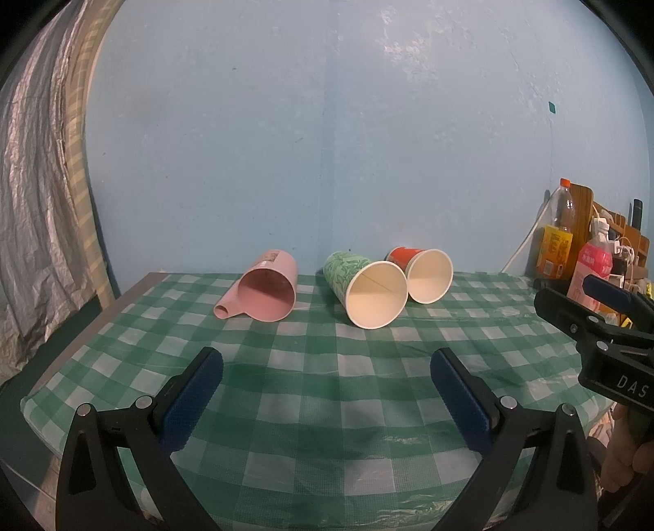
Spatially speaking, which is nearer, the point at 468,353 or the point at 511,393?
the point at 511,393

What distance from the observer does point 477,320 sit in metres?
0.318

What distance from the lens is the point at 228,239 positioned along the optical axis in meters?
0.421

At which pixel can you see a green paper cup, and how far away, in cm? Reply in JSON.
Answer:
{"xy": [365, 292], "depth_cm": 35.2}

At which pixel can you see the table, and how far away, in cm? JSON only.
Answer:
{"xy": [122, 347], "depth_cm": 21.6}

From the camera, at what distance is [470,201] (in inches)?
16.43

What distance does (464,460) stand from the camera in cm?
12.9

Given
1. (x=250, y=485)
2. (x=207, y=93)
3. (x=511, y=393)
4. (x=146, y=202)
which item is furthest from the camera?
(x=146, y=202)

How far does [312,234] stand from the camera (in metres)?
0.428

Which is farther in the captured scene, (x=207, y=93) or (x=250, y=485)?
(x=207, y=93)

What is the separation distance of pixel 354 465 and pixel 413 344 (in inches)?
6.44

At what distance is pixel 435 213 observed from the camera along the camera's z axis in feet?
1.396

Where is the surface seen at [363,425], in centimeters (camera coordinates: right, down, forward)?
(3.1, 11.8, 17.1)

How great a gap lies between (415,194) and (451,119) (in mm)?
169

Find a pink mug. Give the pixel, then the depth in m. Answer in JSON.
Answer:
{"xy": [266, 286], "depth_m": 0.365}

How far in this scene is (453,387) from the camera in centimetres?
7.9

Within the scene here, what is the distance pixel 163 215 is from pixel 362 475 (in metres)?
0.489

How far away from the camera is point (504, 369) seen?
8.56 inches

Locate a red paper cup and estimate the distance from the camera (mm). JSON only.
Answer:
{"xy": [423, 273], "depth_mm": 412}

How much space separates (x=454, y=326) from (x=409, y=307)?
7.4 centimetres

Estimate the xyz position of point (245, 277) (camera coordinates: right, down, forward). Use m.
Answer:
(-0.095, 0.003, 0.290)
